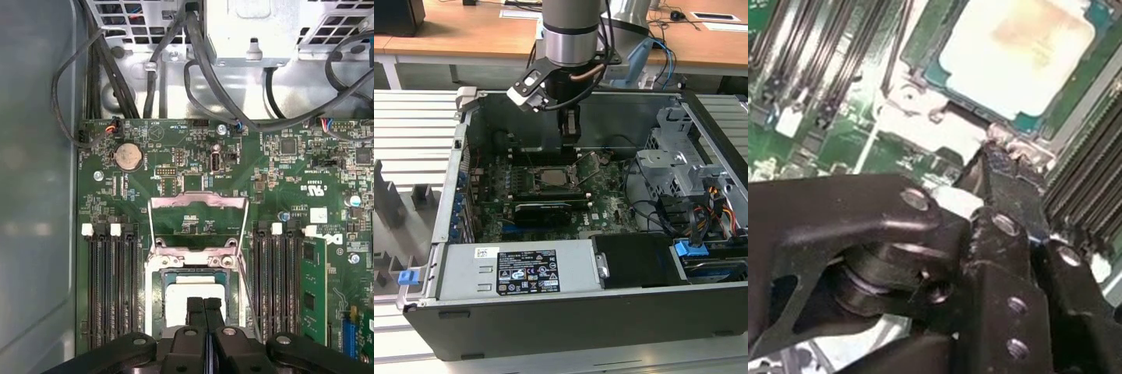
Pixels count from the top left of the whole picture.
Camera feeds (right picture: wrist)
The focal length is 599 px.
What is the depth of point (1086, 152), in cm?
23.1
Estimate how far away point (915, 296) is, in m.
0.111
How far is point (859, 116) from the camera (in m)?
0.227
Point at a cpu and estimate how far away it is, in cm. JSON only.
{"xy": [1026, 33], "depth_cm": 20.1}
